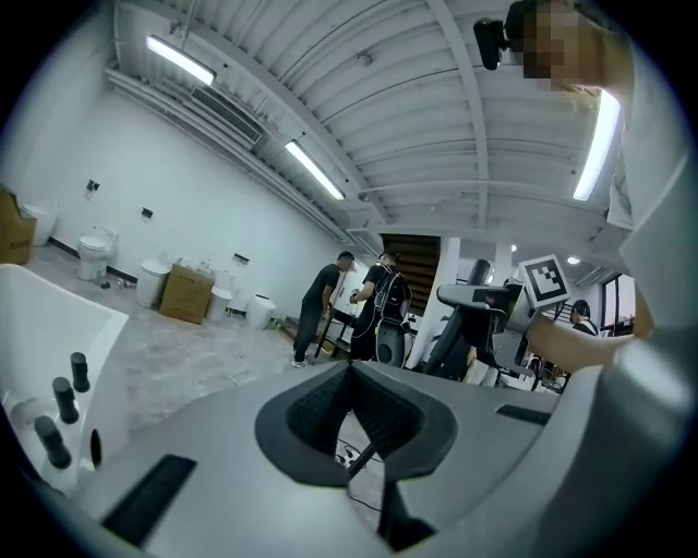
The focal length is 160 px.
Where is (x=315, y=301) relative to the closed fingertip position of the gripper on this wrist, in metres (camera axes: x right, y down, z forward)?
(-0.427, 0.203, 2.002)

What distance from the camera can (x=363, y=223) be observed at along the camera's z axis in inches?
142.78

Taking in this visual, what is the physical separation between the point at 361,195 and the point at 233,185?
7.290 feet

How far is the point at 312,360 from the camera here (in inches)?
92.32

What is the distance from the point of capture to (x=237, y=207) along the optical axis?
8.022 feet

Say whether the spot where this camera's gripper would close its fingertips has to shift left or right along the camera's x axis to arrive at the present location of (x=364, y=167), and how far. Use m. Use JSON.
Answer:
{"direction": "right", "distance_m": 0.240}

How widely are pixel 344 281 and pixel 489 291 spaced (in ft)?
15.465

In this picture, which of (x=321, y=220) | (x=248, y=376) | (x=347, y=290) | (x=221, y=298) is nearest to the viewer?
(x=248, y=376)

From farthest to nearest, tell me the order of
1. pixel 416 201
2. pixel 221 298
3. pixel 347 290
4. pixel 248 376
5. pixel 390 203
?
pixel 347 290
pixel 390 203
pixel 416 201
pixel 221 298
pixel 248 376

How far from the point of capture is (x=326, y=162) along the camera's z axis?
7.433ft

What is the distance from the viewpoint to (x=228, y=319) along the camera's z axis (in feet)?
7.797

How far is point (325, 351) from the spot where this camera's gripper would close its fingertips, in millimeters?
3177

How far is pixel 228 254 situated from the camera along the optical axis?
8.272 feet

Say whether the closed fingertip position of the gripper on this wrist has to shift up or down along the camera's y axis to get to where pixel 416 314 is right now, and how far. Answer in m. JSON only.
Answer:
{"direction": "down", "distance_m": 0.710}

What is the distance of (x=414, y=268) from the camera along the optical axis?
3.682 m

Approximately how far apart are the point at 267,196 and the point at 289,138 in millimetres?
1206

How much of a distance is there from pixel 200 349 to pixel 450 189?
3561 mm

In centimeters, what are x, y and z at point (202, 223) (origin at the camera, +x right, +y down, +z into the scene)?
(-236.7, -94.3, 208.3)

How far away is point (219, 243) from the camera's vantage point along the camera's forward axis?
237.1cm

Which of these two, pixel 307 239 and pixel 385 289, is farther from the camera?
pixel 307 239

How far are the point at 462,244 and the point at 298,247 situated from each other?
3745mm

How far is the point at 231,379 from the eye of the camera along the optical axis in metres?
1.140

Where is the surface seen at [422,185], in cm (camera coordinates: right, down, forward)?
(107.1, -138.1, 205.1)

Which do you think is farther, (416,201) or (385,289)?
(416,201)

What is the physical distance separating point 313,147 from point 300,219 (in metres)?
1.649

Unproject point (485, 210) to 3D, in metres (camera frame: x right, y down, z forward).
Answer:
(1.776, -0.916, 1.659)

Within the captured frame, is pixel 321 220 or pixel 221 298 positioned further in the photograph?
pixel 321 220
